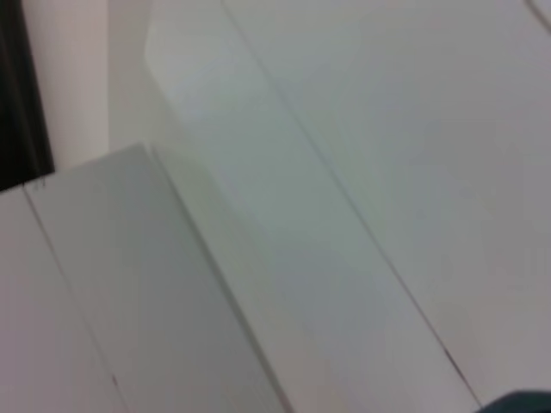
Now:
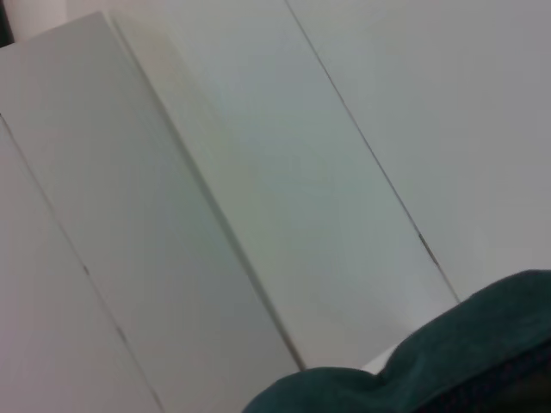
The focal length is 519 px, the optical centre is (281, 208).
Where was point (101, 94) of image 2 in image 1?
[138, 215]
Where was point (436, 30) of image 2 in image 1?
[445, 172]
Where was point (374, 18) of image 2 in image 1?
[390, 160]
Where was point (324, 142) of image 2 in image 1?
[349, 262]
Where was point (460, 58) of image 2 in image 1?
[467, 194]
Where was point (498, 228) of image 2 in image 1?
[516, 344]
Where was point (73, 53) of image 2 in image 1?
[115, 180]
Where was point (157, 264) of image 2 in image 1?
[183, 380]
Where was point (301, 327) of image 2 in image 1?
out of view
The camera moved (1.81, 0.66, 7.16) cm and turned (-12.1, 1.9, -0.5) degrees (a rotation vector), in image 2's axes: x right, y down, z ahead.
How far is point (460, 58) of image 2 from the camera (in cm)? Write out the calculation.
Match in image 1: (467, 194)
Lens distortion: small
Without the rotation = (467, 194) rotated by (12.1, -1.9, 0.5) degrees = (453, 84)
Parallax in y = 84 - 58 = 26 px
Pixels from centre = 84 - 208 = -124 px
Depth = (focal length * move down - pixels from centre * move ahead) / parallax = (519 * 0.66 - (-124) * 7.16) / 26 = (342.54 - (-887.84)) / 26 = 1230.38 / 26 = 47.3 cm
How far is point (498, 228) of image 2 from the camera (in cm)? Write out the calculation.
Match in image 1: (516, 344)
Lens distortion: small
Without the rotation = (516, 344) rotated by (12.1, -1.9, 0.5) degrees = (488, 232)
Parallax in x = 488 - 498 = -10 px
Pixels from centre = 488 - 281 = 207 px
Depth = (focal length * move right - pixels from centre * move ahead) / parallax = (519 * 1.81 - 207 * 7.16) / (-10) = (939.39 - 1482.12) / (-10) = -542.73 / (-10) = 54.3 cm
